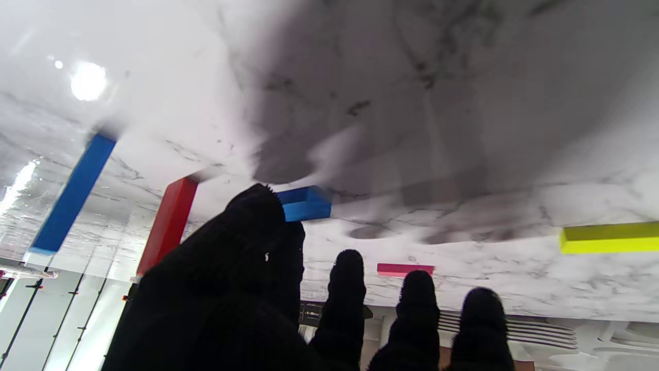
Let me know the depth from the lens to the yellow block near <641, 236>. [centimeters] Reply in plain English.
11.2 cm from the camera.
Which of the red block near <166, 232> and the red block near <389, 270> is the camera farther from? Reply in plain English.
The red block near <389, 270> is deeper.
